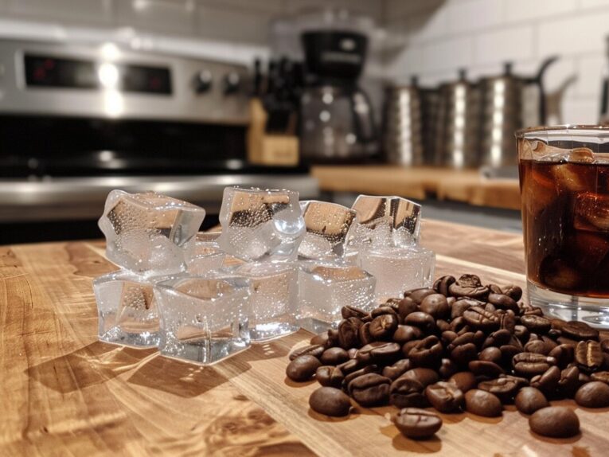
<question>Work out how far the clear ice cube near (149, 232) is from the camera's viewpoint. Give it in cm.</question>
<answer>36.9 cm</answer>
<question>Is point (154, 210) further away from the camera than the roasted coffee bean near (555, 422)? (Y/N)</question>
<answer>Y</answer>
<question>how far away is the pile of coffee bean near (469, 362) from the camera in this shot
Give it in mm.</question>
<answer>334 mm</answer>
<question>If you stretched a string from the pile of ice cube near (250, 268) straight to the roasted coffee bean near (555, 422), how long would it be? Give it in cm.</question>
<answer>15.2 cm</answer>
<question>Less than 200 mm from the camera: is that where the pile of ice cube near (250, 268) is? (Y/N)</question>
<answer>N</answer>
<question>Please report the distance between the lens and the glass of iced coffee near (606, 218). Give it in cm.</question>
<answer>39.1 cm</answer>
